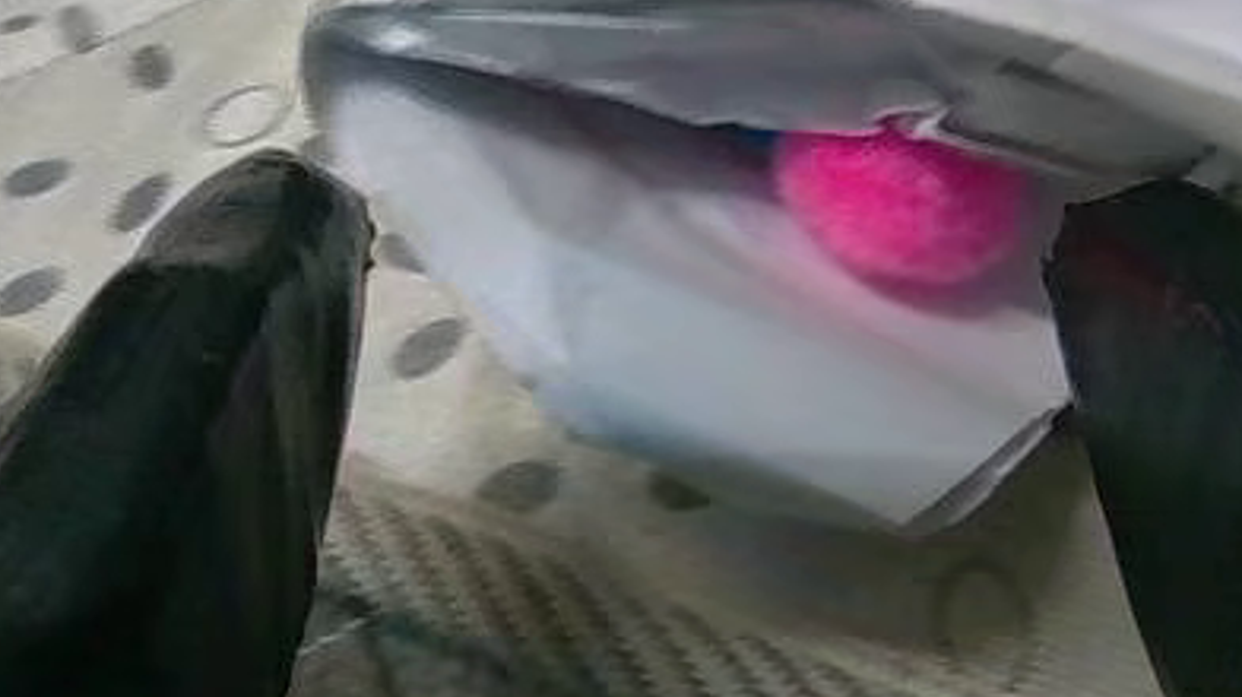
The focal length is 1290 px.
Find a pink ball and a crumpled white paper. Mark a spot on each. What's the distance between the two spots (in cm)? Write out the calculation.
Pink ball: at (901, 204), depth: about 10.4 cm
Crumpled white paper: at (863, 99), depth: about 10.3 cm
Offset in the image plane: about 0.9 cm
Depth offset = 10.4 - 10.3 = 0.1 cm
Straight-line distance = sqrt(offset in the image plane^2 + depth offset^2) = sqrt(0.9^2 + 0.1^2) = 0.9 cm
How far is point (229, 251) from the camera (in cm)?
8.0
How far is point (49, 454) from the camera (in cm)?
6.2
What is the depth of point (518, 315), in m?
0.10
